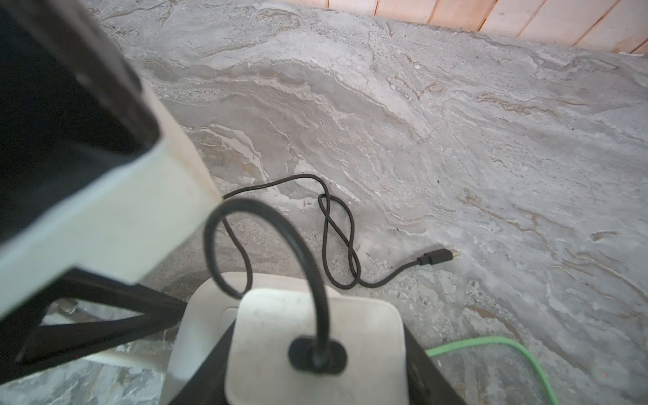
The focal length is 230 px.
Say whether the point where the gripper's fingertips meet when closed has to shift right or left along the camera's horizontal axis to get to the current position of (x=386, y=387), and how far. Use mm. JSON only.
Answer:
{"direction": "right", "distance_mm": 24}

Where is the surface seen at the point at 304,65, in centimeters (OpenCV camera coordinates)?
(-0.4, -13.1, 24.0)

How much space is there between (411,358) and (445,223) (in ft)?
0.45

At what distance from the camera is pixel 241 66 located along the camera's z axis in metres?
0.24

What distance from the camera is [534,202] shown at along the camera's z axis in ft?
0.61

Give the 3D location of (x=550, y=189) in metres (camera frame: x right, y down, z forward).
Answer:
(0.207, -0.007, 0.192)

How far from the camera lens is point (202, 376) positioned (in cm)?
6.4

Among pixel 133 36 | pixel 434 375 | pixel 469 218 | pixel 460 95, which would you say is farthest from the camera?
pixel 133 36

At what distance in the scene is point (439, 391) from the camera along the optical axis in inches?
2.33

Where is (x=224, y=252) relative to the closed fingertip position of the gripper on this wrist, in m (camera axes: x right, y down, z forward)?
(-0.060, -0.013, 0.073)

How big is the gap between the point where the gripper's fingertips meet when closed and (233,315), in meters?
0.05

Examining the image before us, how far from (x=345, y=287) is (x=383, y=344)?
9.0 cm

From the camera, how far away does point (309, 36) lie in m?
0.26

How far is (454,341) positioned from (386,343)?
0.12 meters

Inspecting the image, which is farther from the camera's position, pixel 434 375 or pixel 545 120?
pixel 545 120

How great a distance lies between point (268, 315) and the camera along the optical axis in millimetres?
74

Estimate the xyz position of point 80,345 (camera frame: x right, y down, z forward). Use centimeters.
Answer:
(-10.5, 6.4, 10.4)

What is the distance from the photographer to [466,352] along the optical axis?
14.7cm

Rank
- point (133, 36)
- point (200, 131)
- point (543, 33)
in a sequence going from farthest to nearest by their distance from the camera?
point (543, 33) > point (133, 36) > point (200, 131)

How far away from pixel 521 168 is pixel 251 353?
25.4cm

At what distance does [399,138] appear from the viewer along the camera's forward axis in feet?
0.68

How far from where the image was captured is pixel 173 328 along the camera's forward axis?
148 millimetres

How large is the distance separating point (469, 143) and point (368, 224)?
124mm

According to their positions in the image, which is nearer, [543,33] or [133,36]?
[133,36]

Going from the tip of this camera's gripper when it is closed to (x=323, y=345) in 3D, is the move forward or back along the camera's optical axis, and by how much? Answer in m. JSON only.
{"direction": "back", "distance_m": 0.030}

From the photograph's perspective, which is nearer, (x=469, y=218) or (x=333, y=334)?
(x=333, y=334)

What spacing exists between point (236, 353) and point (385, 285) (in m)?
0.12
